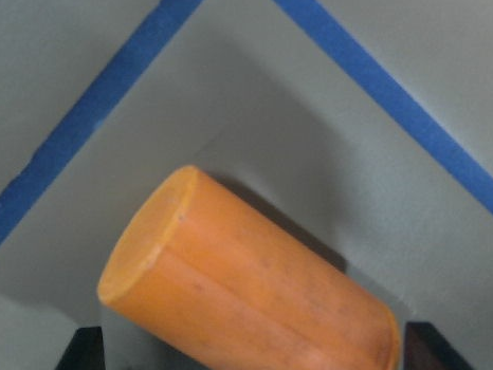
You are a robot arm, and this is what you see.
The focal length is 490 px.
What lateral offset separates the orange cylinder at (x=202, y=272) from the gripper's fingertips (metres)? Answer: 0.014 metres to the left
